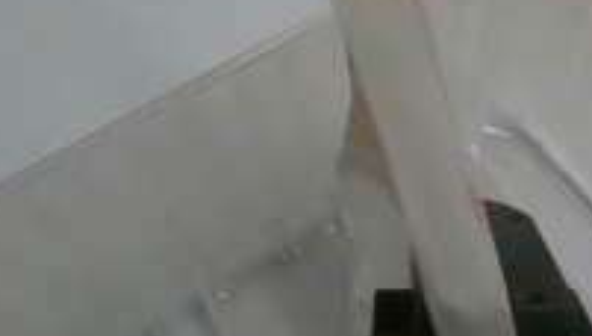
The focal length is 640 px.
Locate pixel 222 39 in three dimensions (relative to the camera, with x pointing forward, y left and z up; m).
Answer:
(0.294, 0.030, 0.055)

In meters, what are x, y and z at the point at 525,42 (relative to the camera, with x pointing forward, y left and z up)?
(0.215, -0.079, 0.044)

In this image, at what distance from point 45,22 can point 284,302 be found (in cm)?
17.2

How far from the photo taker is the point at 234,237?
0.707 ft

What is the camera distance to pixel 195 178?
18.7cm

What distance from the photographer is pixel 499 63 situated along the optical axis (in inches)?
8.98

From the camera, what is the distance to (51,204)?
17.0cm

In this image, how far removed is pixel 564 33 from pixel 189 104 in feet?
0.395

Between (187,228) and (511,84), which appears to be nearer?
(187,228)

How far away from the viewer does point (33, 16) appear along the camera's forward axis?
1.023 feet

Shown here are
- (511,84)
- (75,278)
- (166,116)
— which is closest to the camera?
(166,116)

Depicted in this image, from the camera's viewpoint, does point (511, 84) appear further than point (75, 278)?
Yes

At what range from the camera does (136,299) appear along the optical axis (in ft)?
0.701

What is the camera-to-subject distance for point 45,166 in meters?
0.164

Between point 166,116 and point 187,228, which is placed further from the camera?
point 187,228

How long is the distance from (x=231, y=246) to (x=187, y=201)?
1.26 inches

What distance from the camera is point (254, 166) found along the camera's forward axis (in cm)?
19.6

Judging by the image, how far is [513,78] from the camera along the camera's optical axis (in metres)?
0.232

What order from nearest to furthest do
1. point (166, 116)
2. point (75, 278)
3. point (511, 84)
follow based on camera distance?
1. point (166, 116)
2. point (75, 278)
3. point (511, 84)

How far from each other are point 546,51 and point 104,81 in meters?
0.182

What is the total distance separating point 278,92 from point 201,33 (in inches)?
5.11

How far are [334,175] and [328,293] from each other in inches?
1.68

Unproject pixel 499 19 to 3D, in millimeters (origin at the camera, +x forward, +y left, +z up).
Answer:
(208, -67, 50)
